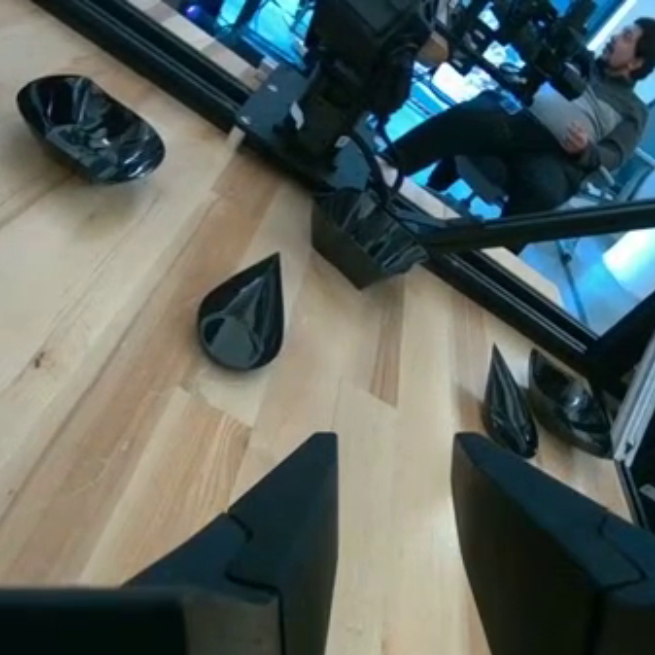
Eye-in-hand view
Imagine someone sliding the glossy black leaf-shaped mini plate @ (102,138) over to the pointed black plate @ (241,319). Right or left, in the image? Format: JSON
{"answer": "right"}
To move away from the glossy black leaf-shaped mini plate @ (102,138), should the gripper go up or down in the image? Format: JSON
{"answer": "down"}
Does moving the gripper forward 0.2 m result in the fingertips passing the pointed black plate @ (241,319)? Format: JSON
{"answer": false}
